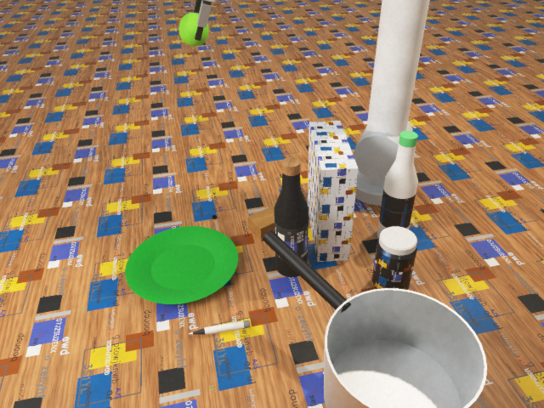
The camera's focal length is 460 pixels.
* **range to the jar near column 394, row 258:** 75 cm
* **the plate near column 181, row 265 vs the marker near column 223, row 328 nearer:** the marker
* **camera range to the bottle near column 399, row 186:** 83 cm
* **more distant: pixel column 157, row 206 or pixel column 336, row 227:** pixel column 157, row 206
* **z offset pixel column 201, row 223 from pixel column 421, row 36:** 15 cm
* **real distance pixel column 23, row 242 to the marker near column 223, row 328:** 50 cm
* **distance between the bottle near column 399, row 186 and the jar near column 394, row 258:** 15 cm
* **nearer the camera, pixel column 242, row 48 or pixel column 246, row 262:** pixel column 246, row 262
